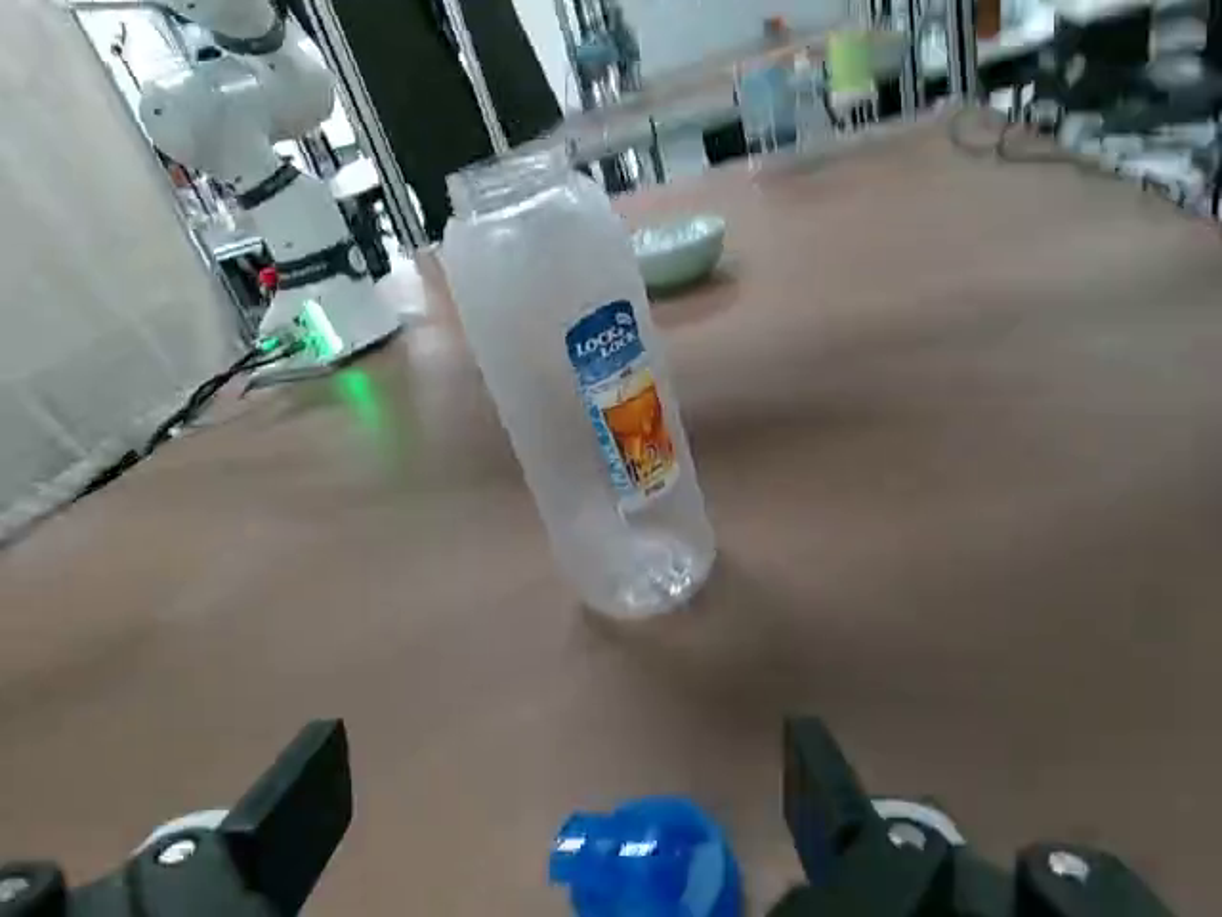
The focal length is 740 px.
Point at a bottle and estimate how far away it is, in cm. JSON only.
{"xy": [537, 253], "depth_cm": 31.7}
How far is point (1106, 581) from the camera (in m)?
0.343
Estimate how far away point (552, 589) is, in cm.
46.1
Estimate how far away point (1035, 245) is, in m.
0.688
